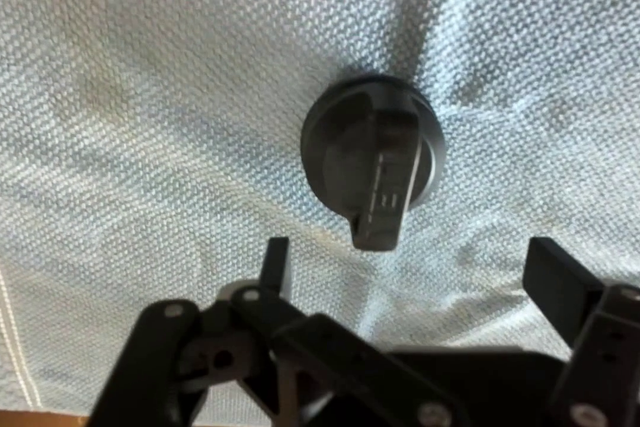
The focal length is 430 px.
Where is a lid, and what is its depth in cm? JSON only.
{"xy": [357, 148], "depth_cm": 19.6}
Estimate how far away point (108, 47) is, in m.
0.234
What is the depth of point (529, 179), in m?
0.283
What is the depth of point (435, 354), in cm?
9.6
